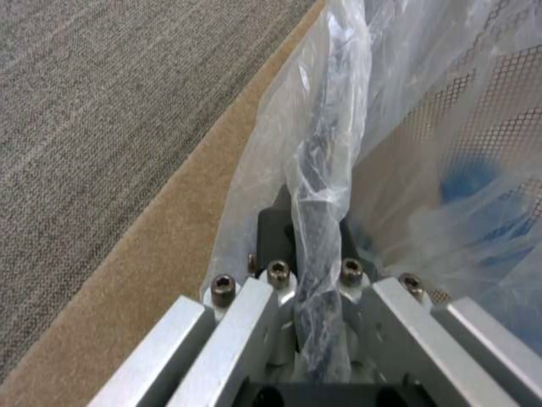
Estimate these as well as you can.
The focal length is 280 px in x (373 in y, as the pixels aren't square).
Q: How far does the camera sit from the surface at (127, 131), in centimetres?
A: About 41.8 centimetres.
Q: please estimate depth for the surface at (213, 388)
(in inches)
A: Depth: 2.4 inches.
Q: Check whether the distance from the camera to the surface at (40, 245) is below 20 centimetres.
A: no
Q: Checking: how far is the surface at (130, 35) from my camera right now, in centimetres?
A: It's roughly 46.7 centimetres from the lens.
